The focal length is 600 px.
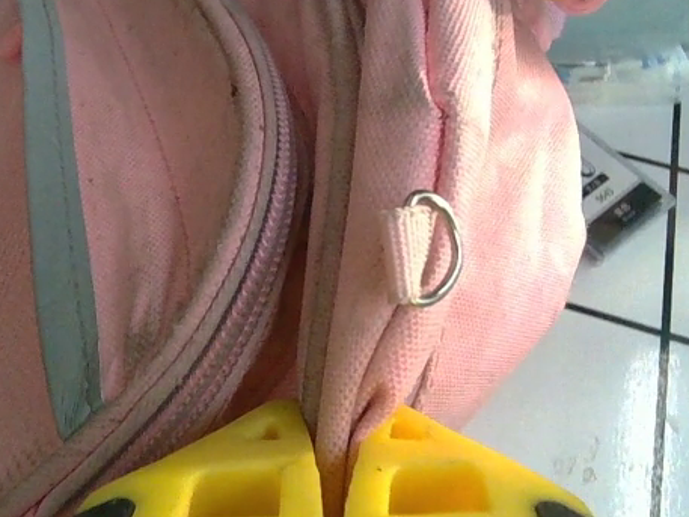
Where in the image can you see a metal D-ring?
(434,249)

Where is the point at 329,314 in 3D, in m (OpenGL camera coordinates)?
(-0.002, -0.008, -0.084)

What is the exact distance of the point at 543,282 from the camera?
0.13 metres

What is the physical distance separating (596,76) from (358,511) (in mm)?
344

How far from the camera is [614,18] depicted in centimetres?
33.3

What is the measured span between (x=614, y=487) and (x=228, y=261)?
0.735 ft

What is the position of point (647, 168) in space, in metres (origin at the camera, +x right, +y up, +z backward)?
(0.164, 0.049, -0.329)

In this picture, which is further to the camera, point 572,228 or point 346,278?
point 572,228

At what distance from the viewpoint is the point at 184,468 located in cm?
7.2

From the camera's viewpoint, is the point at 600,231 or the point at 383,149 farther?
the point at 600,231

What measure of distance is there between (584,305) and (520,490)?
9.42 inches

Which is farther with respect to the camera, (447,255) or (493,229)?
(493,229)

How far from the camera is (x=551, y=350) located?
10.98 inches

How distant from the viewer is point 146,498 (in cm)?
6.6

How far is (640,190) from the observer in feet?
1.01

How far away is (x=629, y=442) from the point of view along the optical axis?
0.859 feet

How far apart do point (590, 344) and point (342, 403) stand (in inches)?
9.13

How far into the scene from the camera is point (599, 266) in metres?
0.30
